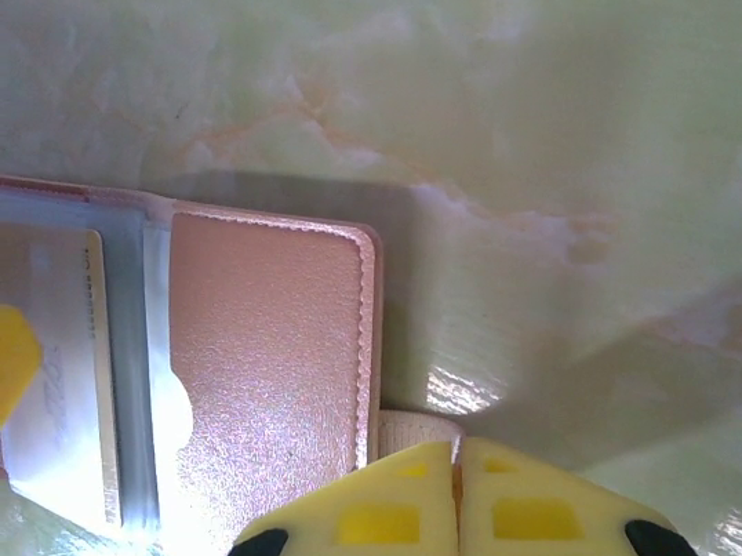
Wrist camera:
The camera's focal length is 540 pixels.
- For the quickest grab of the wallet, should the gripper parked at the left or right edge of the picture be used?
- left
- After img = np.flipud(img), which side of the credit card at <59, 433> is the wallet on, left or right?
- right
